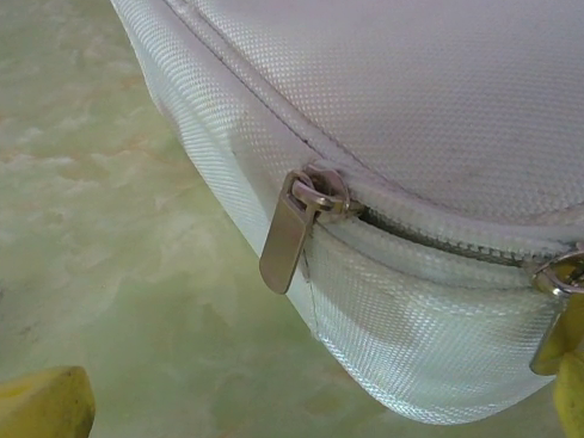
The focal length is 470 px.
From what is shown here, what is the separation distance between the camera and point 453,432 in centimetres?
14.1

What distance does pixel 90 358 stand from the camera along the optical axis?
0.564ft

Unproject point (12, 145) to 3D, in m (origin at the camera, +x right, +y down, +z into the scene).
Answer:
(-0.151, -0.040, 0.255)

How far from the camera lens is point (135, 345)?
0.565ft

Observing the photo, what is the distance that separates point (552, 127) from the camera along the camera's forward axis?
83mm

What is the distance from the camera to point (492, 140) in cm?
8.3

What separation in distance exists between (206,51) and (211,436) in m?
0.12

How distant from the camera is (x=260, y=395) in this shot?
6.12 inches

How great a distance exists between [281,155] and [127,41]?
25.7 cm

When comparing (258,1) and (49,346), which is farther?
(49,346)

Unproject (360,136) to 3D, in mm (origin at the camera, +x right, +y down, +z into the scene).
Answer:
(13, -16, 89)

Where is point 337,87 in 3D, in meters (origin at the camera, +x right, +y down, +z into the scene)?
(0.010, -0.028, 0.099)

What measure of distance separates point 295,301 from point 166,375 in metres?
0.05

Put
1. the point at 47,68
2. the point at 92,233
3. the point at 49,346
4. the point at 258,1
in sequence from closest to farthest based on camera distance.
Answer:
the point at 258,1, the point at 49,346, the point at 92,233, the point at 47,68

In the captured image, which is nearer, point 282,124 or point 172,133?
point 282,124

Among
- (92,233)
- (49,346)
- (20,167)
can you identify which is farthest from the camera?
(20,167)

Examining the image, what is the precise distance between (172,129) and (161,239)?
0.225 feet

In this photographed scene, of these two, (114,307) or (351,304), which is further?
(114,307)

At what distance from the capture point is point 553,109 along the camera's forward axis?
0.283 ft

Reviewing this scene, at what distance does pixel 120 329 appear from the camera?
17.7 cm

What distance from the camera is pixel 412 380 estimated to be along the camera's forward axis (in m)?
0.12

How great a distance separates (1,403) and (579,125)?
111 mm

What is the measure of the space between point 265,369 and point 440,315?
8.8 cm
